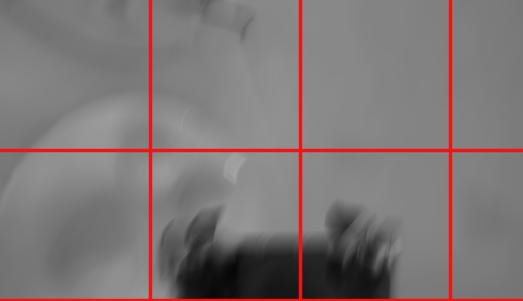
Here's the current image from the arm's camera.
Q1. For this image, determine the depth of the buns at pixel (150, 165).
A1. approx. 35.3 centimeters

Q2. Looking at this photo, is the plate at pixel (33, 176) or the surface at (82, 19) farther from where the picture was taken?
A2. the surface at (82, 19)

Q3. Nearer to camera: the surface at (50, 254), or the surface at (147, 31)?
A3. the surface at (50, 254)

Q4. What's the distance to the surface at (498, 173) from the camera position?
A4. approx. 41.0 centimeters

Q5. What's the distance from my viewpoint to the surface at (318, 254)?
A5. approx. 15.4 centimeters

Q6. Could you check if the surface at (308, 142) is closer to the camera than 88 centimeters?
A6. yep

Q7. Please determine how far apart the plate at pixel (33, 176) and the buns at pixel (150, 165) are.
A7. approx. 12.4 centimeters

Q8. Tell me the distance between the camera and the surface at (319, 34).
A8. approx. 55.7 centimeters

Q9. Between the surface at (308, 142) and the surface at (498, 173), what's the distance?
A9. approx. 32.1 centimeters

